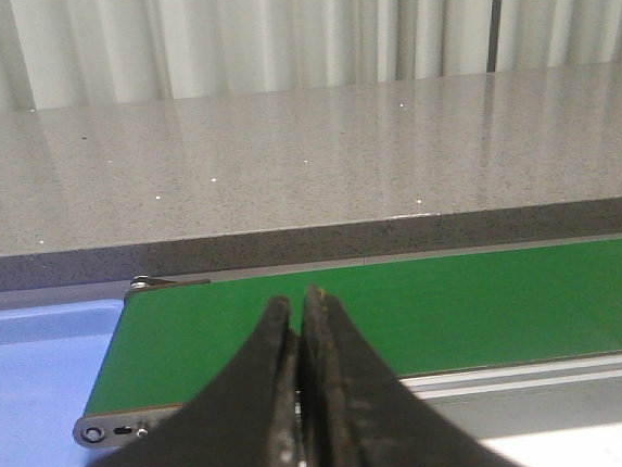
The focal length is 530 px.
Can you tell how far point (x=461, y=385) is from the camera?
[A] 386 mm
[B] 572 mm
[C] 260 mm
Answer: A
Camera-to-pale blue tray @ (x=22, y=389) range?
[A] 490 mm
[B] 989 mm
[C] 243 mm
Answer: A
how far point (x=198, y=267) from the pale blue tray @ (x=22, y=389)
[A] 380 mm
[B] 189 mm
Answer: B
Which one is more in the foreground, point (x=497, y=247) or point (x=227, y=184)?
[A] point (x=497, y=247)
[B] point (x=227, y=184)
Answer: A
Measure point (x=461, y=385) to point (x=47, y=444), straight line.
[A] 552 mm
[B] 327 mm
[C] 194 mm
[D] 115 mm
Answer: B
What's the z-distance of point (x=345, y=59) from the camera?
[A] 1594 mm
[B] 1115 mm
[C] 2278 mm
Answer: B
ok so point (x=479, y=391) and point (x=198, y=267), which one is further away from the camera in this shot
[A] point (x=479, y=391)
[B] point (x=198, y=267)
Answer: B
